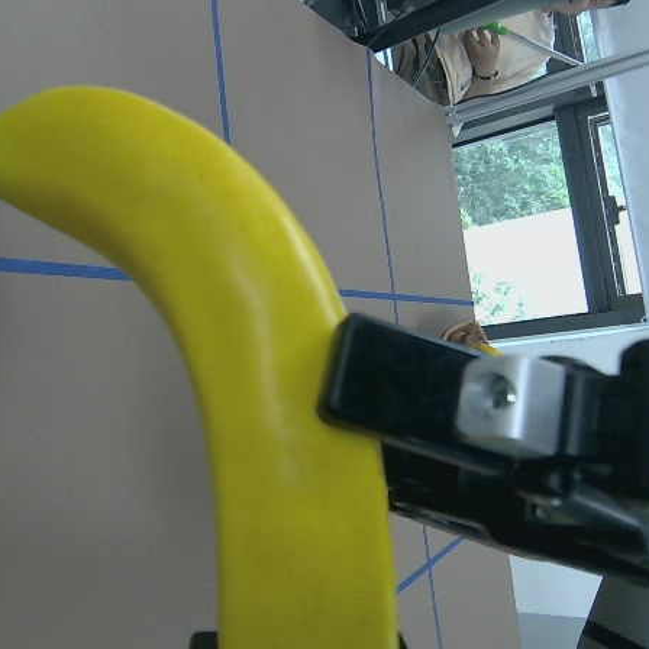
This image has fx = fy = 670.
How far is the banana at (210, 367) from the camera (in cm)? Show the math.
True span ≈ 14.8 cm
Edge pixels: (16, 106), (394, 615)
Span in the image = √((394 - 16)² + (615 - 106)²) = 634 px
Distance from the camera = focal length · true span / span in the image = 670 · 14.8 / 634 = 15.6 cm
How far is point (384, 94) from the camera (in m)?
1.123
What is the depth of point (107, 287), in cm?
54.8
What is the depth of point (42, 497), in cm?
46.9
